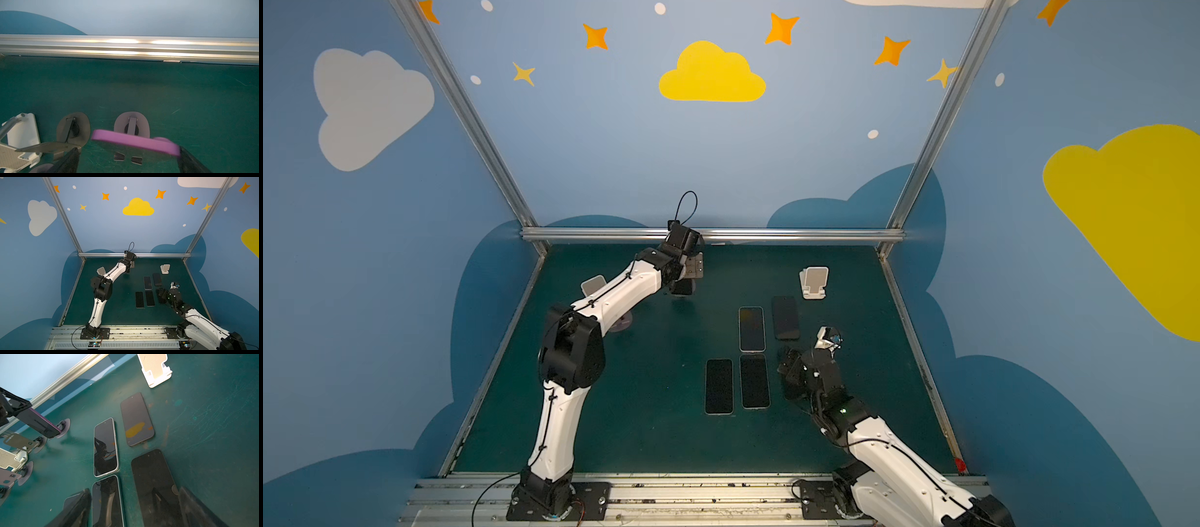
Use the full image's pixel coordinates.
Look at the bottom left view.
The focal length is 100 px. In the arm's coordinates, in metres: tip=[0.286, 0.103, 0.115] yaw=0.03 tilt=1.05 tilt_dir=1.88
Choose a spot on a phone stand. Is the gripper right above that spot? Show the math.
Phone stand: at (65, 426)
Spot straight below the gripper: (156, 494)
Offset right in the image ≈ -0.348 m
Offset up in the image ≈ 0.236 m
Image right, in the arm's axes = (cos(yaw), sin(yaw)) = (cos(0.03), sin(0.03)) = (1.000, 0.030)
Image up, in the arm's axes = (-sin(yaw), cos(yaw)) = (-0.030, 1.000)
Move = offset right × image right + offset up × image up = -0.348 × (1.000, 0.030) + 0.236 × (-0.030, 1.000) = (-0.355, 0.226) m
New position = tip + move = (0.286, 0.103) + (-0.355, 0.226) = (-0.069, 0.329) m
Length of the move = √((-0.355)² + 0.226²) = 0.421 m
Lined up (within 0.02 m)? 0.421 ≥ 0.02, so no
